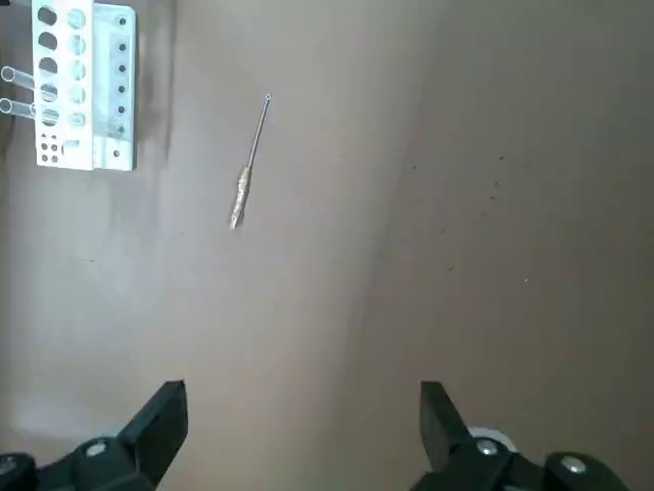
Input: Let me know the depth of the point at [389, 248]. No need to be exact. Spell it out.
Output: Fifty-eight centimetres
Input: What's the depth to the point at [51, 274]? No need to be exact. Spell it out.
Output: Sixty-one centimetres
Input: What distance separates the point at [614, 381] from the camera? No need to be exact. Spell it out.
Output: Sixty centimetres
